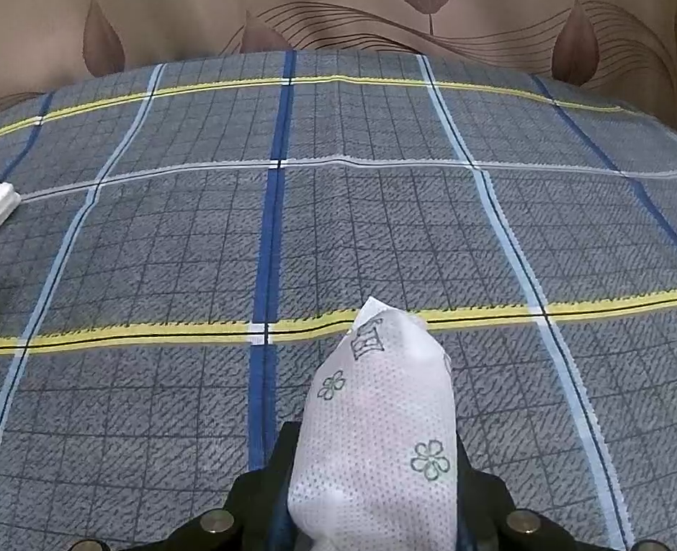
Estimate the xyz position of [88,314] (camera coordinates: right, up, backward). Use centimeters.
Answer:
(-10.1, -1.3, -15.9)

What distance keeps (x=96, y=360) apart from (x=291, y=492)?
0.329ft

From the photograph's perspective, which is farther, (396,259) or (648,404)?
(396,259)

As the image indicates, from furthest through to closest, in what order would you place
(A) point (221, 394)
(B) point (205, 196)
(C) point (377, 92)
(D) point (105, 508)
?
(C) point (377, 92) > (B) point (205, 196) > (A) point (221, 394) > (D) point (105, 508)

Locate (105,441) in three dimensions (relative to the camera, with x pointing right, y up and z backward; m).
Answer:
(-0.076, -0.051, -0.121)

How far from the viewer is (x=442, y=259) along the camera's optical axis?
0.583ft

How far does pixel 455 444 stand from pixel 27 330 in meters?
0.172

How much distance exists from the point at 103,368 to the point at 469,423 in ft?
0.414

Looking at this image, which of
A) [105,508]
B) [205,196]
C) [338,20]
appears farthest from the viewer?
[338,20]

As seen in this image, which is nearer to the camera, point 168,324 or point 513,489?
point 513,489

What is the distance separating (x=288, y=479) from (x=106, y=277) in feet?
0.432

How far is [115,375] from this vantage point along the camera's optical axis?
0.455ft

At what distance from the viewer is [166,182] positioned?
0.726 feet

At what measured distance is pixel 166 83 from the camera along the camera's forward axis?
304mm

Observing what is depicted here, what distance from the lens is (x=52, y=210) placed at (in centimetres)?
21.3

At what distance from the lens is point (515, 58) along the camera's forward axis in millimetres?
350

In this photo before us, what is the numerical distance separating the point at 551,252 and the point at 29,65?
0.436 meters

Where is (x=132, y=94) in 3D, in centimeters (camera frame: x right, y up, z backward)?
(-16.0, 14.3, -29.9)

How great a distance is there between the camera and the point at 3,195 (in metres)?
0.204

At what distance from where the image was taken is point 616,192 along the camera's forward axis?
0.716ft

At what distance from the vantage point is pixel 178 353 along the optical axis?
145 mm

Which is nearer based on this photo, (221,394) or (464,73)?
(221,394)

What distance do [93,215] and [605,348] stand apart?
0.243 metres
